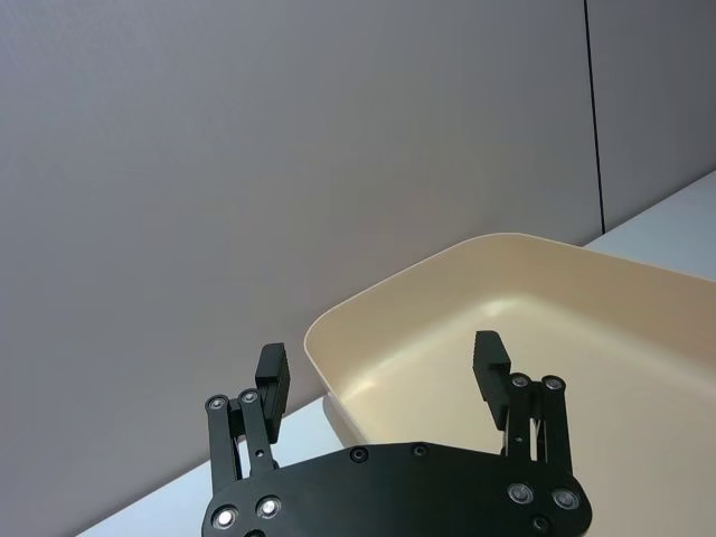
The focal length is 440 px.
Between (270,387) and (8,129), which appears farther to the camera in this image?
(8,129)

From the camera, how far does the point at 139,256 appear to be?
319mm

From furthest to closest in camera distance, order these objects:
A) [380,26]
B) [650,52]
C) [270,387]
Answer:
[650,52]
[380,26]
[270,387]

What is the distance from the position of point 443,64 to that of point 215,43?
7.82 inches

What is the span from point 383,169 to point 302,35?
12.6 centimetres

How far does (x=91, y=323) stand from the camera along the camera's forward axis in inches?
12.38

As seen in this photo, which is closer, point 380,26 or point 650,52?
point 380,26

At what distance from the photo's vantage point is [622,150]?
1.745ft

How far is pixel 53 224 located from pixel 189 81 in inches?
5.23

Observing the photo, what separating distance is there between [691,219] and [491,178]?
28.1cm

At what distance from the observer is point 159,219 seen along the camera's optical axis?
31.9 centimetres

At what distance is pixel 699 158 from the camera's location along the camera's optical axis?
0.608 metres

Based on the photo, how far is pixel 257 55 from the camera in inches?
12.68

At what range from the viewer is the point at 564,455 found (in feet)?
0.438

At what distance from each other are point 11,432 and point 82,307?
0.100 meters

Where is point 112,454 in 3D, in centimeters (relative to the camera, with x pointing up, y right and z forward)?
(-15.2, -19.6, 34.5)

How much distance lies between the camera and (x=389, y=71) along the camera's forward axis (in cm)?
37.3

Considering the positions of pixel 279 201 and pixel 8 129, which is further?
pixel 279 201

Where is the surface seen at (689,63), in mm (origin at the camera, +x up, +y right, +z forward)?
(246, 408, 540)

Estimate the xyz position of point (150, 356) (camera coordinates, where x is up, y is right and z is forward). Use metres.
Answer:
(-0.073, -0.163, 0.341)

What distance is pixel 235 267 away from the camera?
0.355 metres

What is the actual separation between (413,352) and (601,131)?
1.114ft

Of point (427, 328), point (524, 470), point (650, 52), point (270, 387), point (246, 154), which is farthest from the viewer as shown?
point (650, 52)
